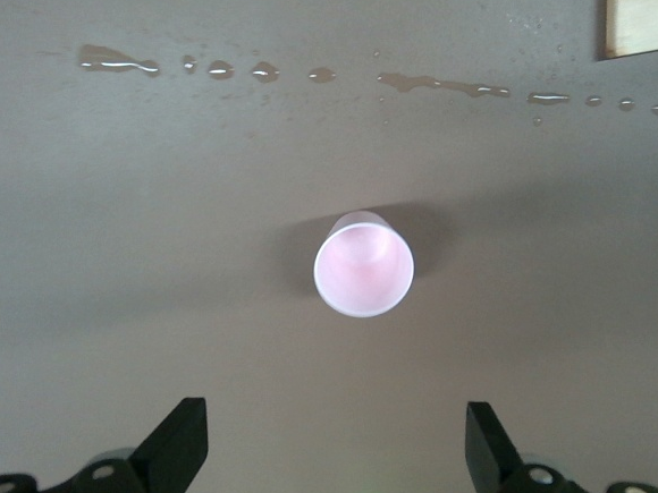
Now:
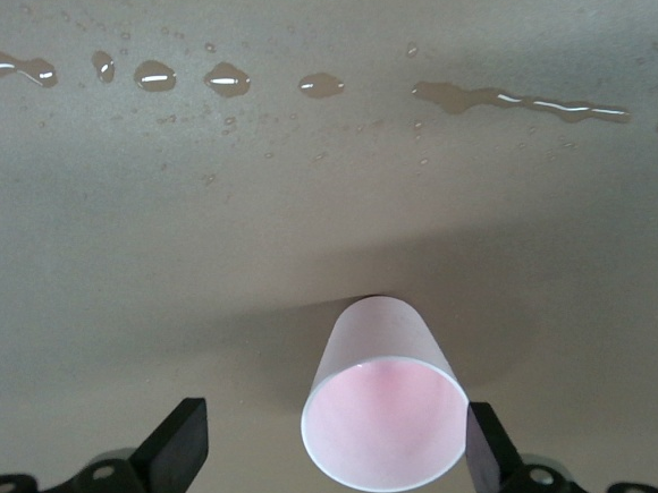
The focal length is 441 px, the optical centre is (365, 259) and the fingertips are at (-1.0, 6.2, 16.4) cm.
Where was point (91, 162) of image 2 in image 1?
[177, 124]
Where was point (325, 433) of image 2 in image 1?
[329, 273]
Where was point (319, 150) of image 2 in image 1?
[320, 115]
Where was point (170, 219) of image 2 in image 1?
[225, 161]
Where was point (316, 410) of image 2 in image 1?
[324, 258]
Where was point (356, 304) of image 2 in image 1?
[345, 215]
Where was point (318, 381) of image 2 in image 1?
[324, 242]
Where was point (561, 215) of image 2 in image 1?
[472, 157]
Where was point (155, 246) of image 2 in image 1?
[214, 180]
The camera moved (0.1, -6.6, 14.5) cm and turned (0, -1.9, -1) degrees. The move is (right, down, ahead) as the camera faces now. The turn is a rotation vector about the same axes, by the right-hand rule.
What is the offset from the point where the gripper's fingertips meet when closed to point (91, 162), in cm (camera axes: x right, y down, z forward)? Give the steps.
Same point in image 1: (177, 124)
Lens distortion: small
With the camera's turn undone = (177, 124) rotated by (0, 1.9, 1) degrees = (196, 123)
Shift in x = 196 - 91 = 105 px
Pixels from centre = 196 - 365 = -169 px
Depth = (focal length * move right - pixels from centre * move ahead) / shift = (441 * 0.1 - (-169) * 14.5) / 105 = (44.1 - (-2450.5)) / 105 = 2494.6 / 105 = 23.8 cm
Right of the camera ≈ -15.0 cm
Down from the camera ≈ -5.3 cm
Offset = (right, down, depth) - fingertips = (-15.0, -5.3, 23.8) - (-1.0, 6.2, 16.4) = (-14.0, -11.5, 7.4) cm
Between the fingers? no
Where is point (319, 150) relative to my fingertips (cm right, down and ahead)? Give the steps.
Same point in image 1: (320, 115)
Lens distortion: small
With the camera's turn undone = (320, 115) rotated by (0, 1.9, 1) degrees = (337, 115)
Shift in y = 115 - 150 = -35 px
Pixels from centre = 115 - 259 = -144 px
Depth = (focal length * move down - pixels from centre * move ahead) / shift = (441 * (-6.6) - (-144) * 14.5) / (-35) = (-2910.6 - (-2088)) / (-35) = -822.6 / (-35) = 23.5 cm
Right of the camera = (x - centre x) * depth / focal length = (319 - 365) * 23.5 / 441 = -2.5 cm
Down from the camera = (y - centre y) * depth / focal length = (150 - 259) * 23.5 / 441 = -5.8 cm
Offset = (right, down, depth) - fingertips = (-2.5, -5.8, 23.5) - (-1.0, 6.2, 16.4) = (-1.5, -12.0, 7.1) cm
Between the fingers? no
